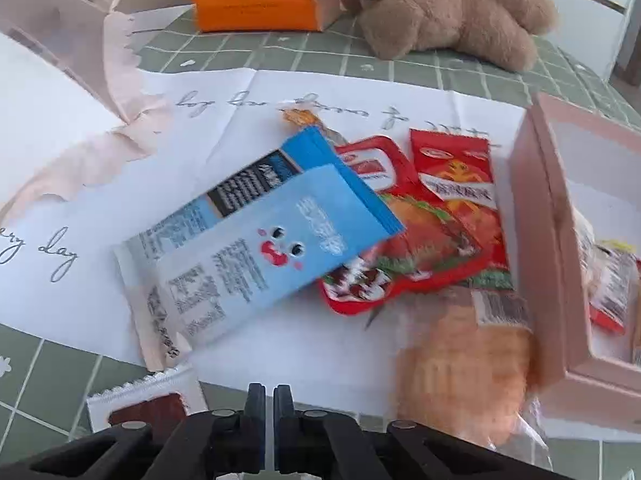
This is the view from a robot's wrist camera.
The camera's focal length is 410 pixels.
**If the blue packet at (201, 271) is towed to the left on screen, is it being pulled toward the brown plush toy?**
no

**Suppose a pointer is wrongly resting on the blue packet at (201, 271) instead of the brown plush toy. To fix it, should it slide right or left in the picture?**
right

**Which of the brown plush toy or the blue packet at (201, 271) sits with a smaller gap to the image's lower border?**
the blue packet

